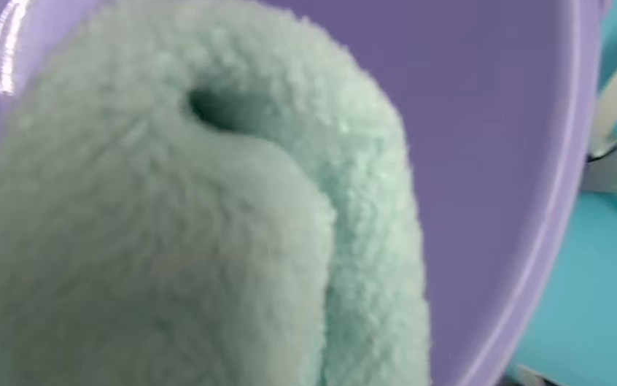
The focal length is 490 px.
From the camera's point of view, which is nearer: point (x=302, y=105) or point (x=447, y=33)?
a. point (x=447, y=33)
b. point (x=302, y=105)
b

camera to point (x=368, y=166) distance pls
a. 12.1 cm
b. 7.6 cm
c. 19.0 cm
b

If you measured straight from point (x=302, y=105) to point (x=368, y=166) with a ruler, what would you get?
1.4 cm

